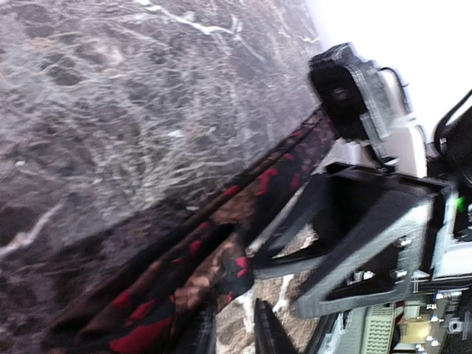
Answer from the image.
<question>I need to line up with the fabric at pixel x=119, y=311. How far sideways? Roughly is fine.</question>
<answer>left by 0.05 meters</answer>
